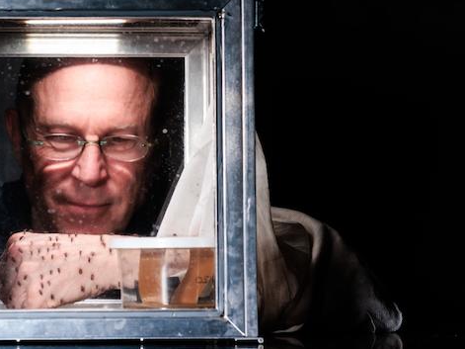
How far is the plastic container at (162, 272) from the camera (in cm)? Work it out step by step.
Opposite edges: (109, 246), (215, 246)
True span: about 11.1 cm
Span in pixels = 215 - 109 = 106 px
Focal length: about 2250 px
Distance from the camera = focal length * true span / span in pixels = 2250 * 11.1 / 106 = 235.6 cm
